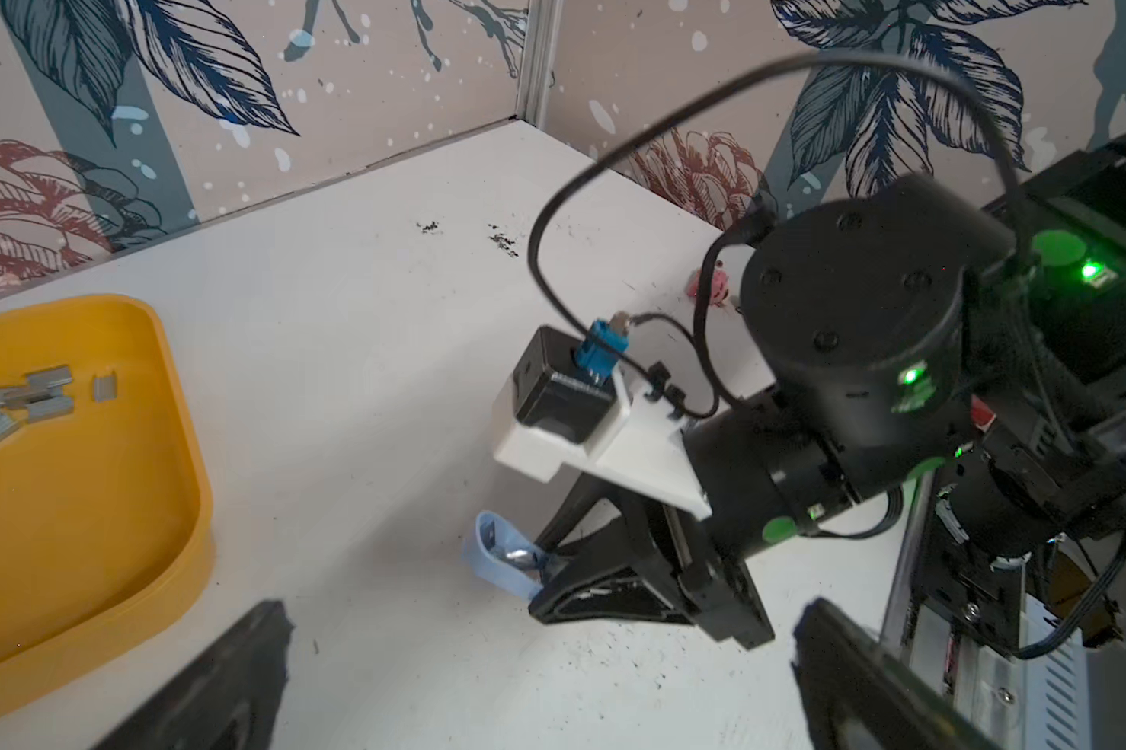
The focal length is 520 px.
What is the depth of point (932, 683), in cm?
36.0
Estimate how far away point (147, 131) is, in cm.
51.8
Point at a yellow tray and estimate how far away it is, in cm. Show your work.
Location: (2, 563)
Edges: (5, 313), (14, 708)
Span in the image = sqrt((14 - 5)^2 + (708 - 313)^2) = 395 px
Physical span ≈ 24.4 cm
Distance from the camera = focal length * physical span / span in the image = 520 * 24.4 / 395 = 32.1 cm
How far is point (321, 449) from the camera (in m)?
0.404
